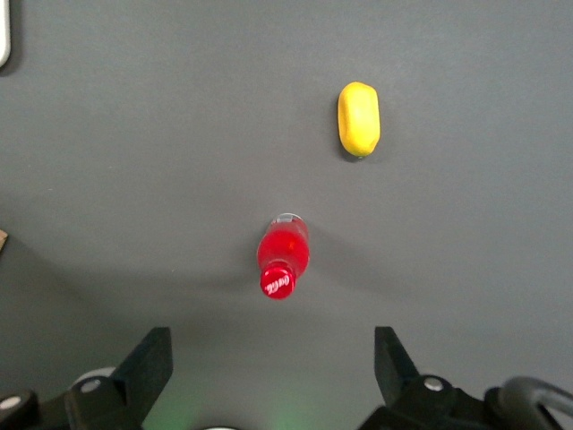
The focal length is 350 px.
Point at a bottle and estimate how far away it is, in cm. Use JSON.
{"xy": [283, 253], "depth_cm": 30.0}
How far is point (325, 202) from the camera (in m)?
0.44
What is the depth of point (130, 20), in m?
0.41
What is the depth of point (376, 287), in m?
0.46
